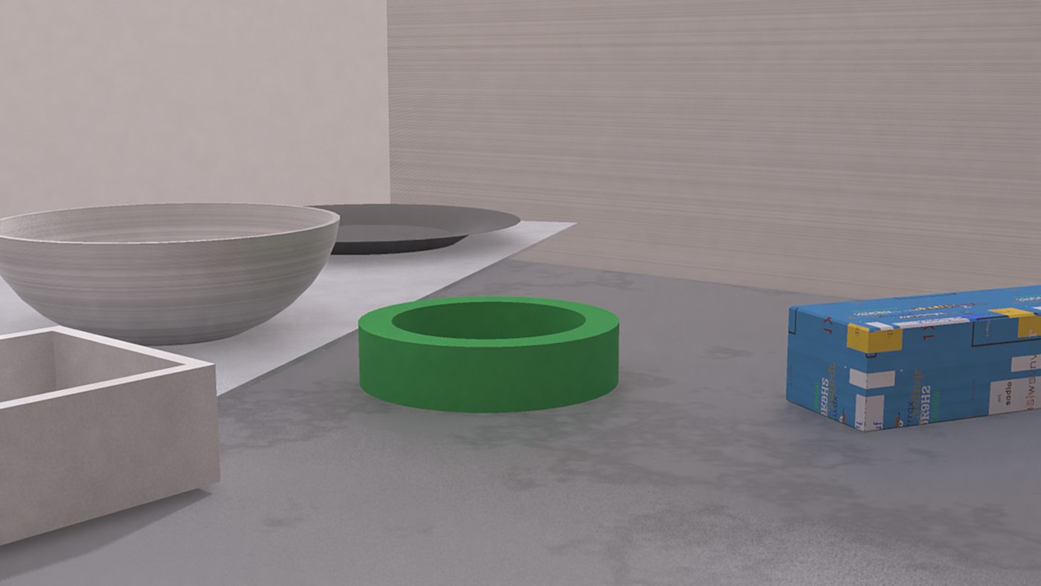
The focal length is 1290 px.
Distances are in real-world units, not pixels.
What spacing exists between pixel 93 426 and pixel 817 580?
190 millimetres

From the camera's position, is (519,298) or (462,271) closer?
(519,298)

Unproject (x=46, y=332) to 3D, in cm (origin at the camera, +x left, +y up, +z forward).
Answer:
(15.2, -1.3, 41.4)

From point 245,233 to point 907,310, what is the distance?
33.8cm

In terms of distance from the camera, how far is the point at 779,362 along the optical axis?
0.536 meters

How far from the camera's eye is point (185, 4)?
13.169 ft

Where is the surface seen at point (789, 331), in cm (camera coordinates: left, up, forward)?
(-9.8, -1.4, 46.9)

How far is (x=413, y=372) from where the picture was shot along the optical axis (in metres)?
0.463

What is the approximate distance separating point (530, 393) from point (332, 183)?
13.367 feet

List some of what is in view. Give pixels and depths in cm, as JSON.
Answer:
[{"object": "bowl", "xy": [166, 274], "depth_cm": 51.2}]

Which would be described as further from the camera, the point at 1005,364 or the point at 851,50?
the point at 851,50

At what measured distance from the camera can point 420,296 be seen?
0.676m

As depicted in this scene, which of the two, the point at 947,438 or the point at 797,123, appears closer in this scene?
the point at 947,438

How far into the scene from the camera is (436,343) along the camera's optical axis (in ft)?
1.506

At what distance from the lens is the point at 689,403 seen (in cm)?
47.1

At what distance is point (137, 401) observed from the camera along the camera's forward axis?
351 mm

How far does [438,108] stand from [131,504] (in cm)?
88.5

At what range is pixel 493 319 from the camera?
1.780ft
